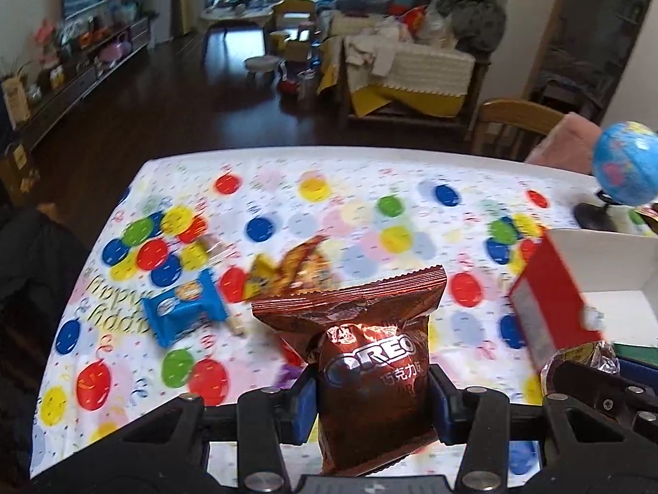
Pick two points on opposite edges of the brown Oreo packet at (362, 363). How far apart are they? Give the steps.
Actual size ≈ 7.3 cm
Edge pixels: (348, 288), (382, 467)
Size in pixels = √((382 - 348)² + (467 - 288)²) = 182 px
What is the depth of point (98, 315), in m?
0.330
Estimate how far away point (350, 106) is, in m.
1.938
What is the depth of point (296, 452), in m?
0.290
